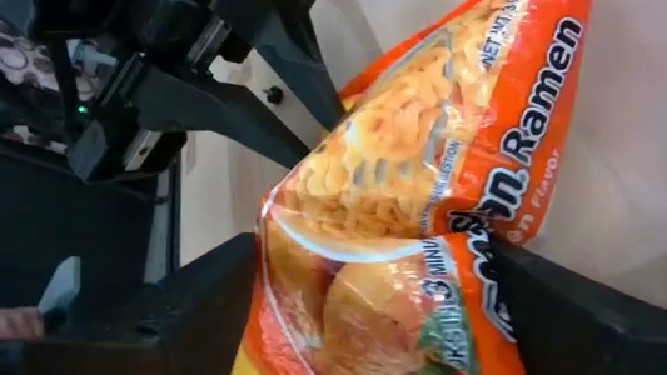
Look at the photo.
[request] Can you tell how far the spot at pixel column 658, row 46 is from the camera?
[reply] It's about 4.0in away.
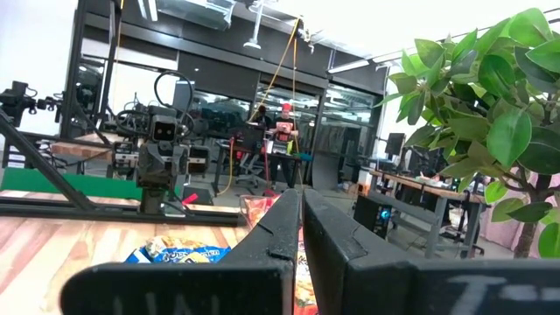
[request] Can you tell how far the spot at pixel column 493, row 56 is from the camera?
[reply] It's about 8.6in away.
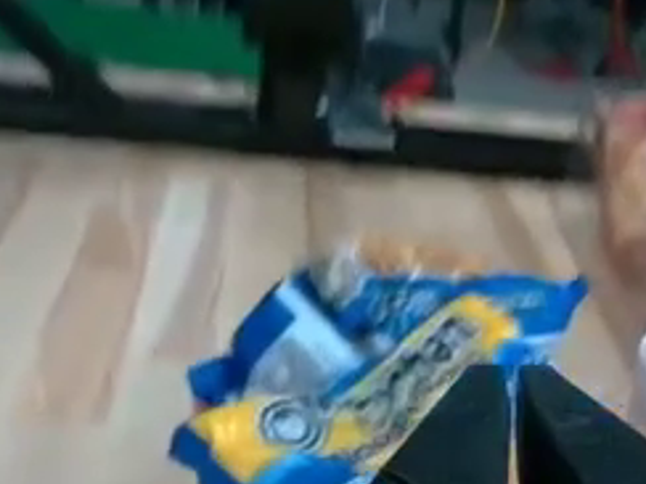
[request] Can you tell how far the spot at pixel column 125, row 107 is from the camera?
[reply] It's about 27.2in away.
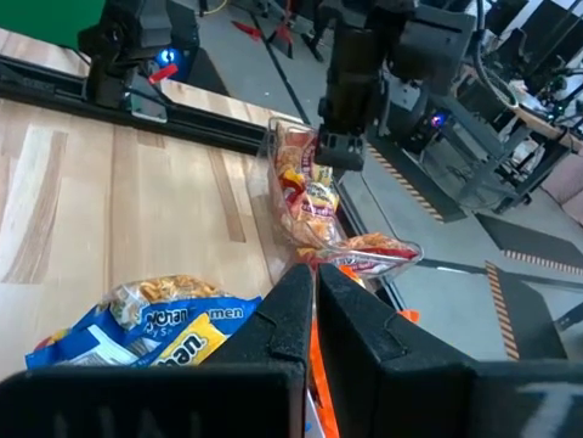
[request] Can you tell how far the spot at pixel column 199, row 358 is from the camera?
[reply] It's about 10.1in away.
